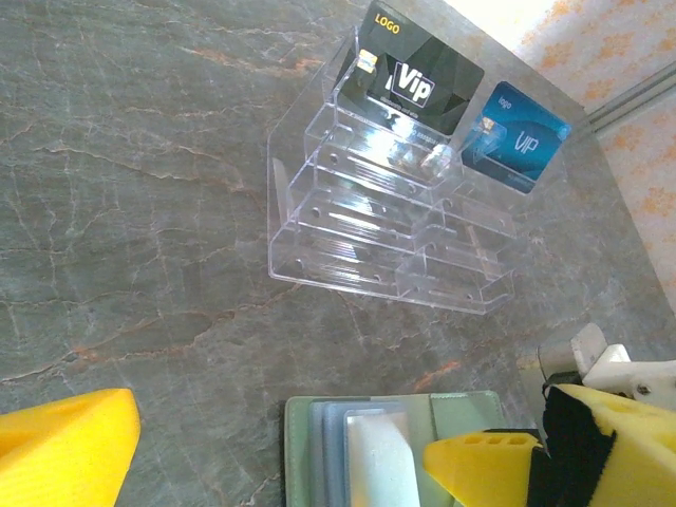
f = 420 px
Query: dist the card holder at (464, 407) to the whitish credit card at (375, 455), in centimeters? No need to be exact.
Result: About 9 centimeters
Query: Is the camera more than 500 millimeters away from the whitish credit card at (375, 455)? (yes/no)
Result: No
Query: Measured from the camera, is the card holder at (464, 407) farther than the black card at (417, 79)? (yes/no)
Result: Yes
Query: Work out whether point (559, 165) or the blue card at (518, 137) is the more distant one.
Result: Point (559, 165)
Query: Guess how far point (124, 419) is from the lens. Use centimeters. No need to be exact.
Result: About 9 centimeters
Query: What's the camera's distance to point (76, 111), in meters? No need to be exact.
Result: About 0.21 meters
